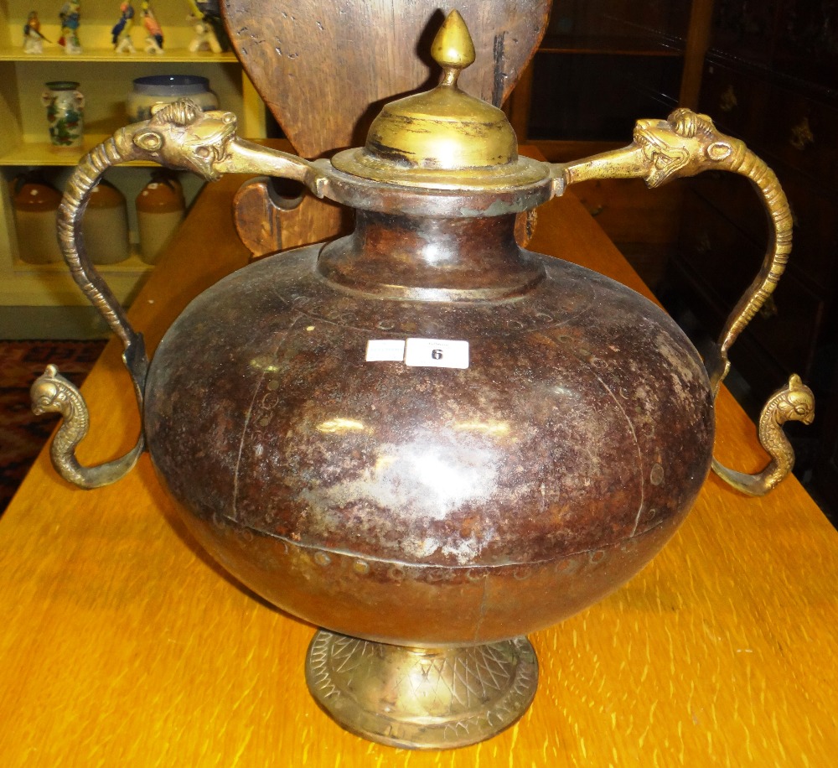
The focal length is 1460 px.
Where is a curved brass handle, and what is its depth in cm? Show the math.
Pixel: (172, 151)
Edge pixels: (54, 463), (202, 111)
Apparent span = √((202 - 54)² + (463 - 111)²) = 382 px
Actual span ≈ 29.9 cm
Depth = focal length · actual span / apparent span = 1460 · 29.9 / 382 = 114.3 cm
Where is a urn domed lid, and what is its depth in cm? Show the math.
Pixel: (442, 133)
Edge pixels: (332, 158), (506, 118)
Apparent span = √((506 - 332)² + (158 - 118)²) = 179 px
Actual span ≈ 13.6 cm
Depth = focal length · actual span / apparent span = 1460 · 13.6 / 179 = 110.9 cm
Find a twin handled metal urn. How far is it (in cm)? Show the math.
Pixel: (425, 405)
Edge pixels: (61, 229), (759, 493)
Apparent span = √((759 - 61)² + (493 - 229)²) = 746 px
Actual span ≈ 56.3 cm
Depth = focal length · actual span / apparent span = 1460 · 56.3 / 746 = 110.2 cm
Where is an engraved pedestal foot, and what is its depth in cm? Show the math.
Pixel: (421, 688)
Edge pixels: (306, 680), (534, 693)
Apparent span = √((534 - 306)² + (693 - 680)²) = 228 px
Actual span ≈ 19.7 cm
Depth = focal length · actual span / apparent span = 1460 · 19.7 / 228 = 126.1 cm
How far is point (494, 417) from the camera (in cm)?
104.1
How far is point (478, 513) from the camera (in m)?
1.032
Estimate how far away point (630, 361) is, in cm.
110.7
